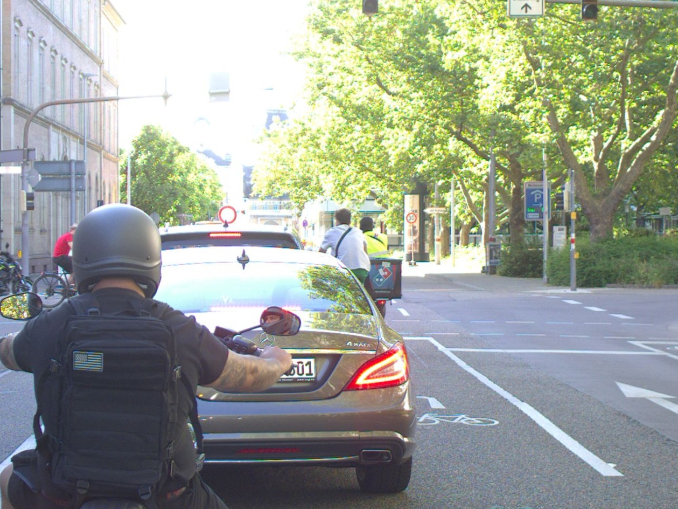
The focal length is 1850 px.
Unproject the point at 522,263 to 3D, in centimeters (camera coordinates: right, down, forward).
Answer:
(707, 33, 7143)

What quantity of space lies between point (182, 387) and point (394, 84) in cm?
7241

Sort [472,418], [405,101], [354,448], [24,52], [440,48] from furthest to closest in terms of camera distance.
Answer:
[405,101], [440,48], [24,52], [472,418], [354,448]

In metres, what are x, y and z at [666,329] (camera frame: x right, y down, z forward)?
(5.49, 1.24, 31.06)

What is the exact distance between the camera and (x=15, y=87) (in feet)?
197

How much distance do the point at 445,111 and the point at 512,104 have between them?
12.3 metres

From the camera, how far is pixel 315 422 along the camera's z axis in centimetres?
957

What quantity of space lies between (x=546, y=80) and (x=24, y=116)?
1710 cm

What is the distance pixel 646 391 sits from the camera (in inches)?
734

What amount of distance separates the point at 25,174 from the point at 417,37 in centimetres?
2108

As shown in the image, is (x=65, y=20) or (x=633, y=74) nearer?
(x=633, y=74)

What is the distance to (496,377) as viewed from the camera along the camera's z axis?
2016 centimetres

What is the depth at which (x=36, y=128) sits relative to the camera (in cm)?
6268

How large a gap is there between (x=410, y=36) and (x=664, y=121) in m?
12.3

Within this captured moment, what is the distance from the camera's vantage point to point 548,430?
14594 mm

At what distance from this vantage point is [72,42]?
2845 inches

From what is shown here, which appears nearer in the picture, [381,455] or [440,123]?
[381,455]

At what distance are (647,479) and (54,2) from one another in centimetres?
5775

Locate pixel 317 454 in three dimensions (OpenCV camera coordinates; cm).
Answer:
(-11, 104, 965)

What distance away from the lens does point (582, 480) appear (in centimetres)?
1159

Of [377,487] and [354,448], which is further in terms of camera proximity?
[377,487]

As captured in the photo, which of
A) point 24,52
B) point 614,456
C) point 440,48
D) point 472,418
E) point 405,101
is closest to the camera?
point 614,456

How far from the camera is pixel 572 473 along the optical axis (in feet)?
39.4
